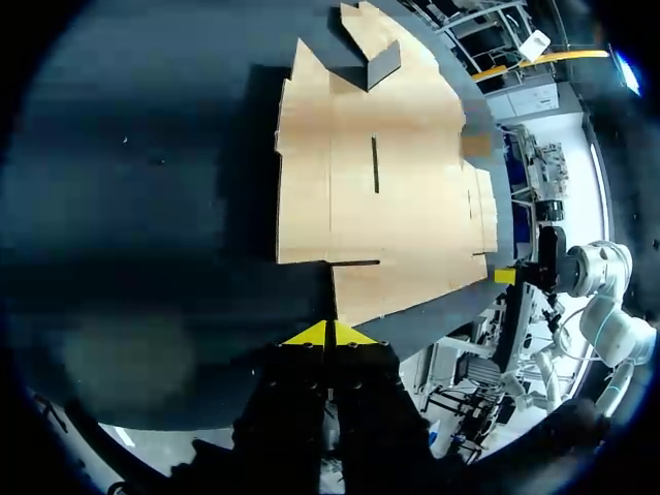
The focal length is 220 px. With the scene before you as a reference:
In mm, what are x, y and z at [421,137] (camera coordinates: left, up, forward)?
(-92, 109, 184)

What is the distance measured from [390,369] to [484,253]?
0.325 meters

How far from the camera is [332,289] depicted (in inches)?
5.00

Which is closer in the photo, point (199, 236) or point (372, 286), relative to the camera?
point (199, 236)

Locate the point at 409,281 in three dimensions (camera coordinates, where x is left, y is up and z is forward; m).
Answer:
(-0.064, -0.028, 0.167)

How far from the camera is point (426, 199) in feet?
0.595

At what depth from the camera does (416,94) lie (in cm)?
18.9

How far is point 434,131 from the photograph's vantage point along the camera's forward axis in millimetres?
202

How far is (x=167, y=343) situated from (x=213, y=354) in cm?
2.5

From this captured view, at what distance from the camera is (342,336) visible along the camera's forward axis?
0.093m

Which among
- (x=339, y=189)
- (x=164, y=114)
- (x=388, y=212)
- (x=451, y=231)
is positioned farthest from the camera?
(x=451, y=231)

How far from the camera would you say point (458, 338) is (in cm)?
143.3

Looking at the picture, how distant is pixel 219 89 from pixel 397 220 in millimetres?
149

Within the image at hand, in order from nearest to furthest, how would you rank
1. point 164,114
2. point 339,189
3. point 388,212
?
point 164,114 < point 339,189 < point 388,212

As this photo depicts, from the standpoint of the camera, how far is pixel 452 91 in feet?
0.867

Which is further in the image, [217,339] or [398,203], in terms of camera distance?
[398,203]

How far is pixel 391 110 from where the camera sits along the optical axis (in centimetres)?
16.0

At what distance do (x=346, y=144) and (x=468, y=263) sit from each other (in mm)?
218

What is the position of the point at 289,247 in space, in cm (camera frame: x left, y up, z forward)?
(2.0, 0.0, 10.6)

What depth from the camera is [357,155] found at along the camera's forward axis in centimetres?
13.6

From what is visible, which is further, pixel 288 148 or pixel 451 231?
pixel 451 231

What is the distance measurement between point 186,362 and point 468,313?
1.070 ft

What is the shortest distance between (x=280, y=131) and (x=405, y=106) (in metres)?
0.146
